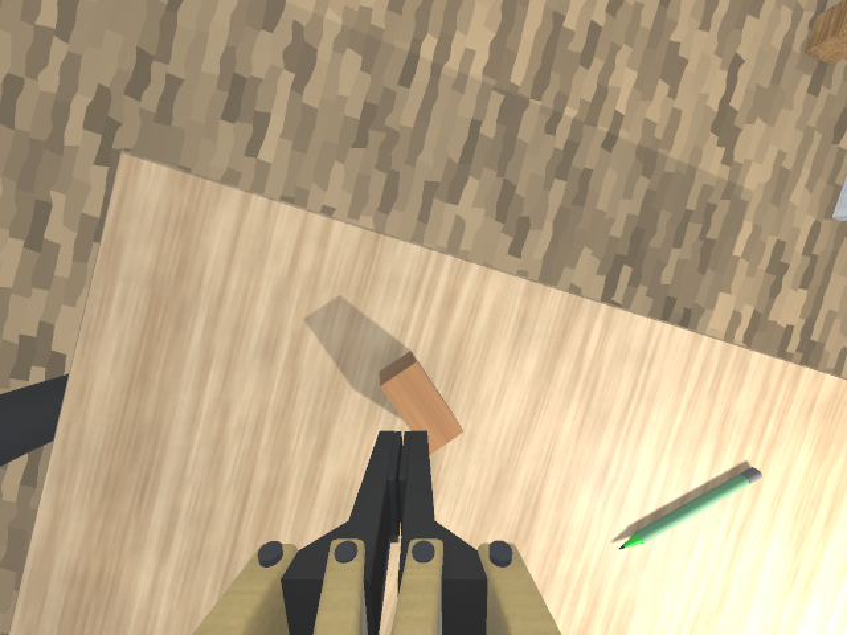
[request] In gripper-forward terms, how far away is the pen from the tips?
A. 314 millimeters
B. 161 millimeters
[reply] B
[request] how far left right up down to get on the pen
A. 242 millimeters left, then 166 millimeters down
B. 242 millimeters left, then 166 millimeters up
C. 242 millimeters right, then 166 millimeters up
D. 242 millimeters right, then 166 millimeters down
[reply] D
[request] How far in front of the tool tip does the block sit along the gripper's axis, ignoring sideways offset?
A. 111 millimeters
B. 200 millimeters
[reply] A
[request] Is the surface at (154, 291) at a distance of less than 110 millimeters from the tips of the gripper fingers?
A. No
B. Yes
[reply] A
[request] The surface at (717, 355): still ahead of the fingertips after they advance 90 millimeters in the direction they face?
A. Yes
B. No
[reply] A
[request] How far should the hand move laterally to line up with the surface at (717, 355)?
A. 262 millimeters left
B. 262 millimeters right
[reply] B
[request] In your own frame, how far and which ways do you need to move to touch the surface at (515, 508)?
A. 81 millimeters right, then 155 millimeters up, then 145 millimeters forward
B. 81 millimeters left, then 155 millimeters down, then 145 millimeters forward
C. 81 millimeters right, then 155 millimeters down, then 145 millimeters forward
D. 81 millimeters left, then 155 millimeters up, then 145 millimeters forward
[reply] C
